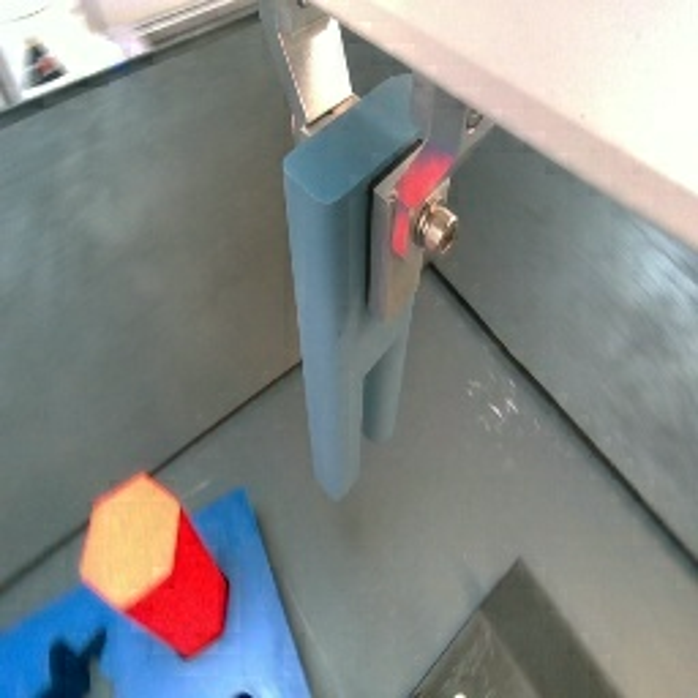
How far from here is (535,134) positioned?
0.070 meters

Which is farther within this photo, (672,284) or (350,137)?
(672,284)

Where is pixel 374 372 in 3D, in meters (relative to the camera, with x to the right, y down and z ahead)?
(0.016, 0.008, 0.200)

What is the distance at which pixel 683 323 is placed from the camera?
32.5 cm

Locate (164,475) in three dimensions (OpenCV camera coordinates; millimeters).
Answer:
(-142, 77, 343)

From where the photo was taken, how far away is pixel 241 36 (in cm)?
33.9

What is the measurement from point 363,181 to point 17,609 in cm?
34.0

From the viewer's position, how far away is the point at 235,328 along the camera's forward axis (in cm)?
35.6

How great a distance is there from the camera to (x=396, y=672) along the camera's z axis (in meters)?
0.285

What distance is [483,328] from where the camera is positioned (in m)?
0.417

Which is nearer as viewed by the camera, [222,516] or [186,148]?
[222,516]

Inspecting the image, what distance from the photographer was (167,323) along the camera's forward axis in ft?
1.087

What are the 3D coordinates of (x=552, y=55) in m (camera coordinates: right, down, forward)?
(0.033, -0.035, 0.066)

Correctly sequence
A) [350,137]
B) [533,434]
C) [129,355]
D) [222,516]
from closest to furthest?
[350,137], [222,516], [129,355], [533,434]

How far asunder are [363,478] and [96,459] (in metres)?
0.205

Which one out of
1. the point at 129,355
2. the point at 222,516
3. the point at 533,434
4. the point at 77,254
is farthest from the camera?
the point at 533,434

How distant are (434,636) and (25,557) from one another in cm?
29.3

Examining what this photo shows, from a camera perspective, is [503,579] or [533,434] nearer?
[503,579]

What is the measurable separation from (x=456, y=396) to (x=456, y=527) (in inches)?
3.55

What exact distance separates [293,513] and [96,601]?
0.136 m

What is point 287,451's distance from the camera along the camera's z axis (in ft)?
1.166

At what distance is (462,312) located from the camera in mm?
425

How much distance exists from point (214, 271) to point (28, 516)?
187mm
